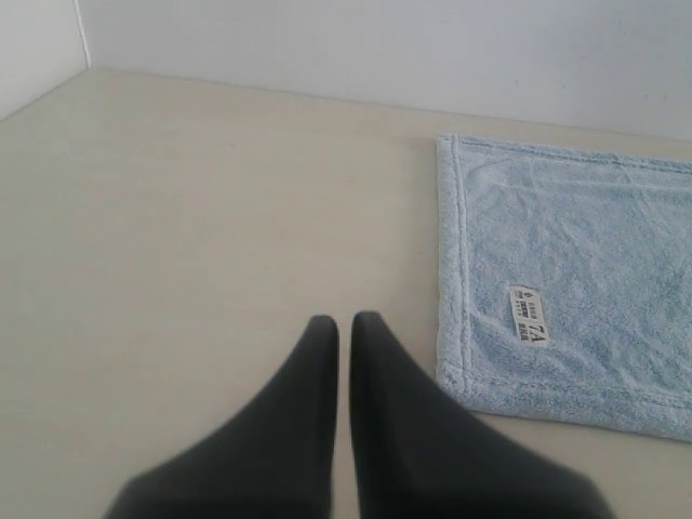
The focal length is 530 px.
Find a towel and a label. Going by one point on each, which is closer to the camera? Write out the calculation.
Towel: pixel (566, 243), depth ≈ 44.8 cm
Label: pixel (527, 308), depth ≈ 38.1 cm
Comparison: 38.1 < 44.8
Answer: label
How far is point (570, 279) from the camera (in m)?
0.411
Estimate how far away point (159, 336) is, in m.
0.340
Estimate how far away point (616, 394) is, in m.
0.326
